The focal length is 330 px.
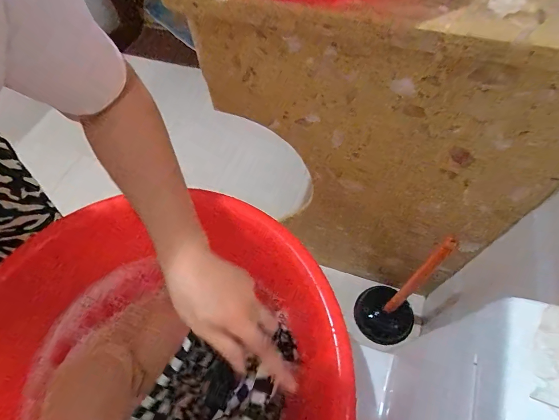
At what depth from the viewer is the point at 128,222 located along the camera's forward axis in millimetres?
577

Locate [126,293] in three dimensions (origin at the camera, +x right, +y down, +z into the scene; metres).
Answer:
(-0.262, 0.143, 0.568)

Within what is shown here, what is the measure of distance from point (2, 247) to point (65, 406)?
267 mm

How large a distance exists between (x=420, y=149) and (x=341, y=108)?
0.452ft

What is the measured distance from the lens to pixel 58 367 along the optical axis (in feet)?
1.694

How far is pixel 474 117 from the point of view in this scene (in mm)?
434

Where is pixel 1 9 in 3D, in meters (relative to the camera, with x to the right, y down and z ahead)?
(-0.151, -0.109, 0.180)

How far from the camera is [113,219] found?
22.69 inches

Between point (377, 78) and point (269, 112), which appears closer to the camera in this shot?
point (377, 78)

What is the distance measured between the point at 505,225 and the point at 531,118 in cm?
25.6

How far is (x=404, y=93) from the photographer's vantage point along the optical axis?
44.1 centimetres

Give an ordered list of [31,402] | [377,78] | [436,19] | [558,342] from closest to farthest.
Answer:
[558,342] → [436,19] → [377,78] → [31,402]

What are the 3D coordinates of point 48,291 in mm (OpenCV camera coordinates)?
(-383, 135, 551)

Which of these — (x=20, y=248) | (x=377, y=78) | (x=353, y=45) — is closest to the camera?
(x=353, y=45)

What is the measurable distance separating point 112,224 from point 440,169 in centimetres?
56.0

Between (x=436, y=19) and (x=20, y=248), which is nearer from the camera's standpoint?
(x=436, y=19)

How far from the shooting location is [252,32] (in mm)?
427

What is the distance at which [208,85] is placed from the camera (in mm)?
545

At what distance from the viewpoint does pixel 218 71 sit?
51.2cm

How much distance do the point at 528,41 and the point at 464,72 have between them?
63mm

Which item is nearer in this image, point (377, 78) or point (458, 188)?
point (377, 78)

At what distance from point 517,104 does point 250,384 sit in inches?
17.97

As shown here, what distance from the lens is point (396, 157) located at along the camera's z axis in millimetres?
547
